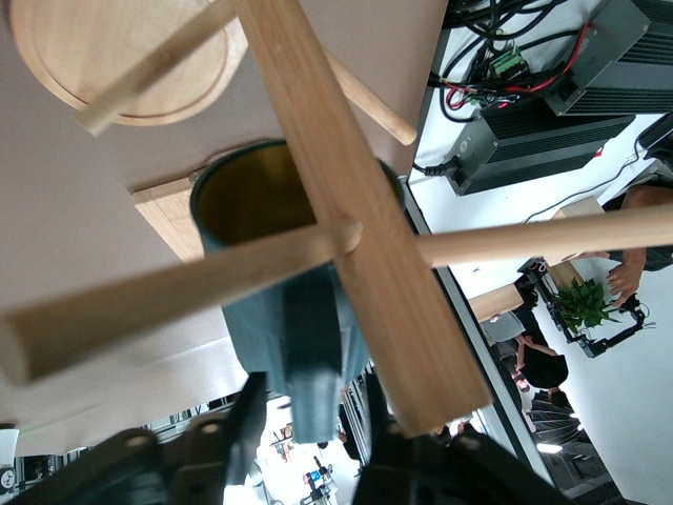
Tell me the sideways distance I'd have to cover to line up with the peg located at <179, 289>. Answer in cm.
Maybe 2 cm left.
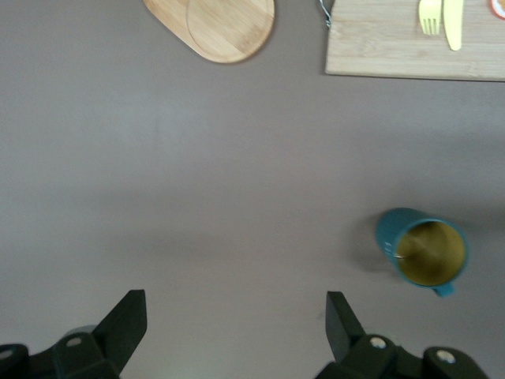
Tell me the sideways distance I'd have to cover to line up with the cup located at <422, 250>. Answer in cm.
Maybe 24 cm right.
